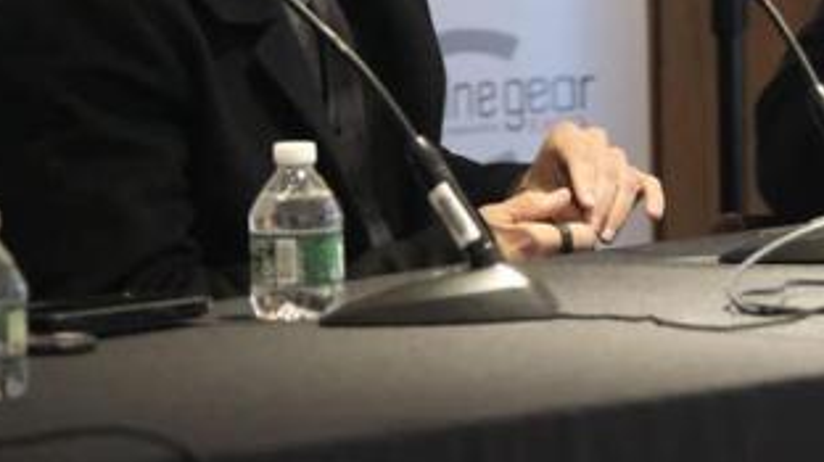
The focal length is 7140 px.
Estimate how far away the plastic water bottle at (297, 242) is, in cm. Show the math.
Endpoints: (295, 140), (299, 321)
Real size ~ 12.3 cm
Size in the image = sqrt((299 - 295)**2 + (321 - 140)**2) = 181 px
Distance = focal length * real size / size in the image = 7140 * 12.3 / 181 = 485.2 cm
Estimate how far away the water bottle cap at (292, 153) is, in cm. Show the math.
Endpoints: (272, 154), (317, 153)
Real size ~ 3.1 cm
Size in the image = sqrt((317 - 272)**2 + (154 - 153)**2) = 45 px
Distance = focal length * real size / size in the image = 7140 * 3.1 / 45 = 491.9 cm
